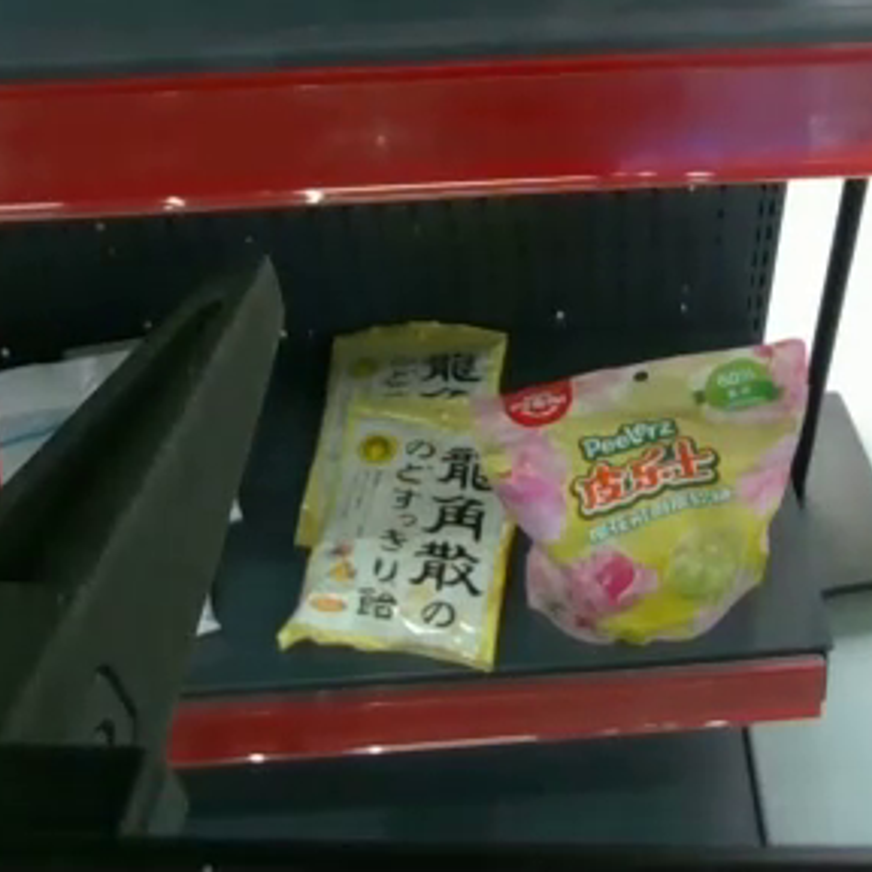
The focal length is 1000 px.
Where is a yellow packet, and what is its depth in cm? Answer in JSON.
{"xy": [413, 543], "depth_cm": 64.5}
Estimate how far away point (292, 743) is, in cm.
61.7
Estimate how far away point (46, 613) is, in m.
0.075
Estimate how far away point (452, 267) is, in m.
0.778
